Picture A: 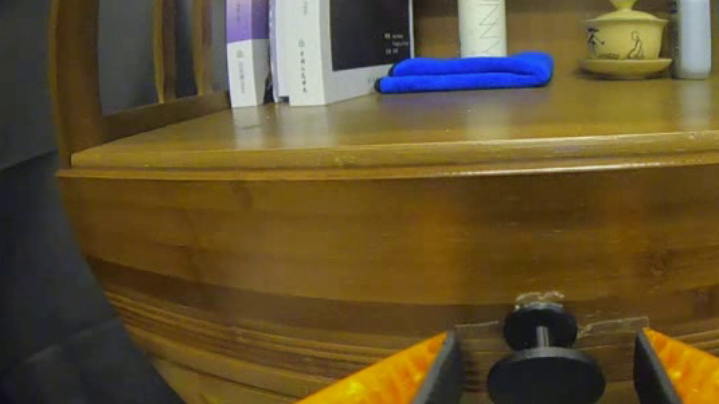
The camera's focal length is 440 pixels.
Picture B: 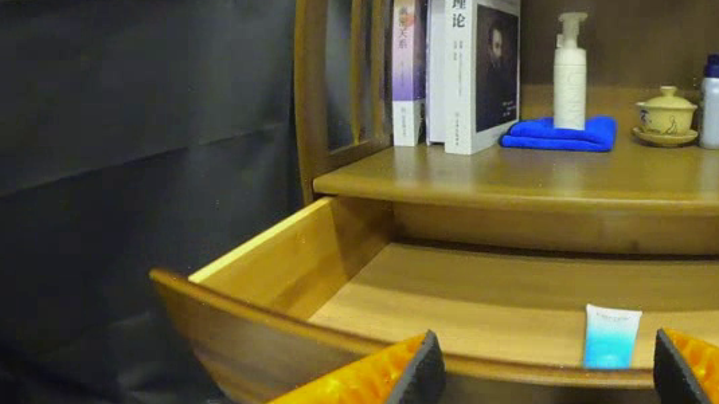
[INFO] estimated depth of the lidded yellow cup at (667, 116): 0.422 m
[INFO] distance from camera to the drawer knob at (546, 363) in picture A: 0.118 m
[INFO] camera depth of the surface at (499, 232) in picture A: 0.149 m
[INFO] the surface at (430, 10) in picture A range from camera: 0.449 m
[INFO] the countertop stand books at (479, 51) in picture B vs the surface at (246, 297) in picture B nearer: the surface at (246, 297) in picture B
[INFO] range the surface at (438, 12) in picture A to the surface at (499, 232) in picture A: 0.393 m
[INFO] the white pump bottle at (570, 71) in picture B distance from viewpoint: 0.484 m
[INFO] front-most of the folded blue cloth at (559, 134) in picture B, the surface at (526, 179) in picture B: the surface at (526, 179) in picture B
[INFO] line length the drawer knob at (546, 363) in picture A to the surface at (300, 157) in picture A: 0.120 m
